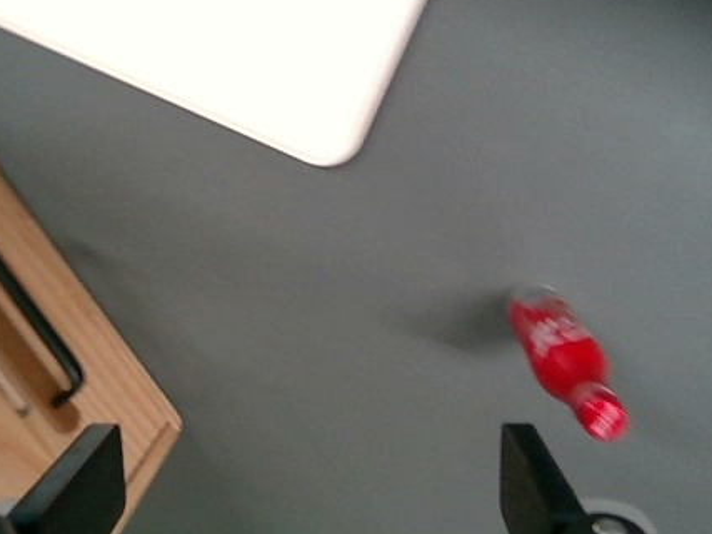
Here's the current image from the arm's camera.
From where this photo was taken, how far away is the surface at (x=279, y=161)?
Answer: 21.8in
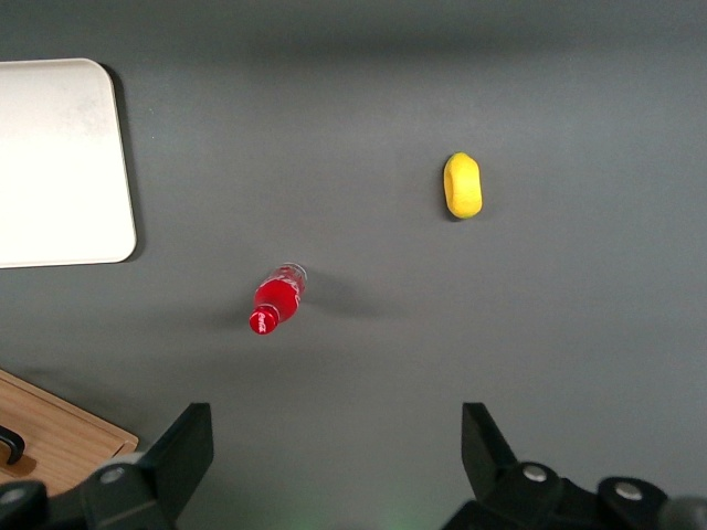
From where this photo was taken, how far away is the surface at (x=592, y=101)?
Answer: 22.6in
